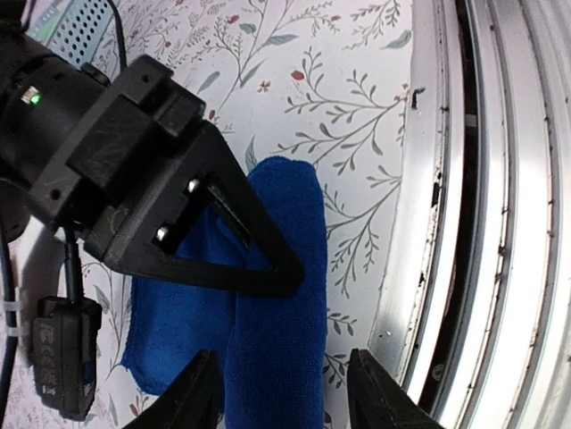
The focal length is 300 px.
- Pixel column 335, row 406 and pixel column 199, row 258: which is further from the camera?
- Pixel column 199, row 258
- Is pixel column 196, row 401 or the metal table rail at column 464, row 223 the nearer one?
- Pixel column 196, row 401
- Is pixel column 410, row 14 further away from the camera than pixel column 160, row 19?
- No
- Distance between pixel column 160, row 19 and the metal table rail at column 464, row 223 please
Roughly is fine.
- Approx. 37 centimeters
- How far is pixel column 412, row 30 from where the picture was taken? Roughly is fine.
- Approx. 17 centimeters
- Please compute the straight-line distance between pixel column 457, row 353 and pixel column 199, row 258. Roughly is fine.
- Approx. 16 centimeters
